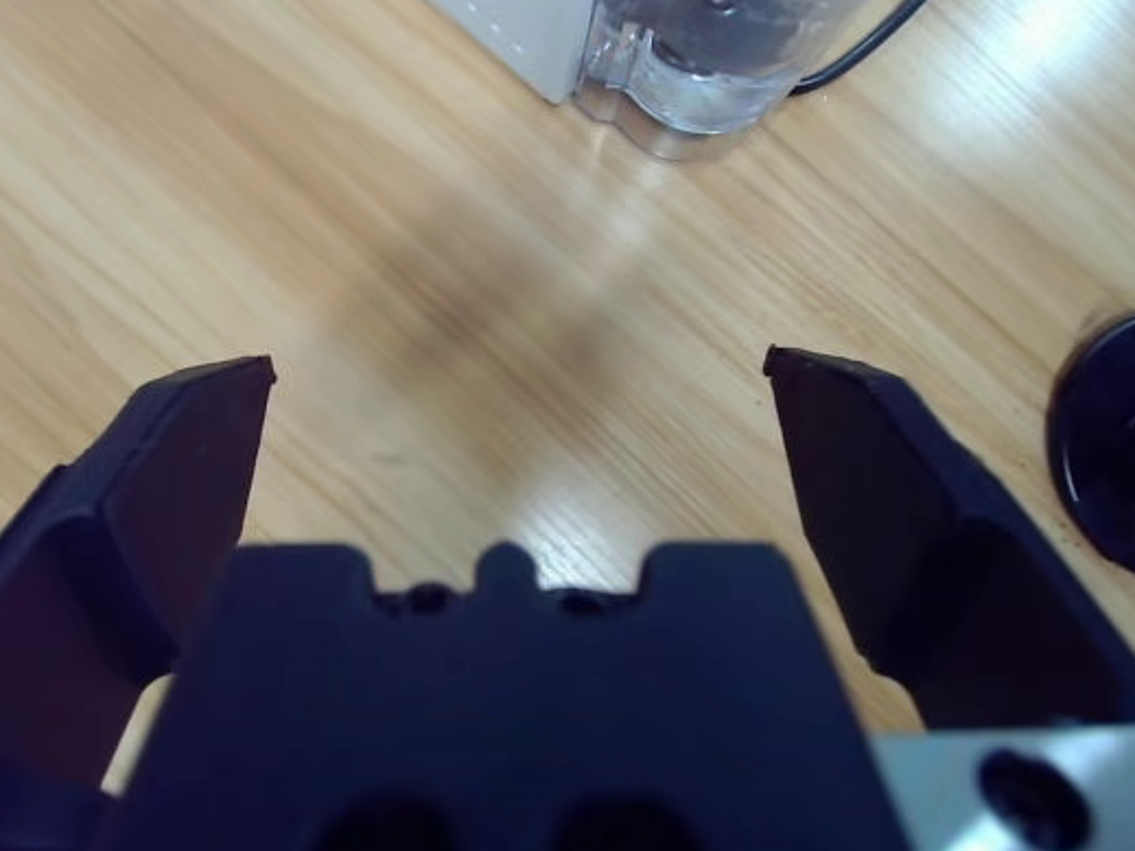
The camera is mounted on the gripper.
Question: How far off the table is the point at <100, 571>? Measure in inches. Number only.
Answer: 7.1

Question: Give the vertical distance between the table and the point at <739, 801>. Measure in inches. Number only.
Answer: 8.5

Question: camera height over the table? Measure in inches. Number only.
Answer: 10.1

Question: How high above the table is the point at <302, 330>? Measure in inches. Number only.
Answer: 0.0

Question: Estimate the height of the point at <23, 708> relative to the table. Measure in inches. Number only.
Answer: 7.4

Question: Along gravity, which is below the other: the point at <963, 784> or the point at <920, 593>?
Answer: point at <920, 593>

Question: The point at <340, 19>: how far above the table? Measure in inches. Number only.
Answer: 0.0

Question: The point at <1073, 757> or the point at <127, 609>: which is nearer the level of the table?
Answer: point at <127, 609>

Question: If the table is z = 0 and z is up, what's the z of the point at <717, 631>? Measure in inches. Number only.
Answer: 8.1

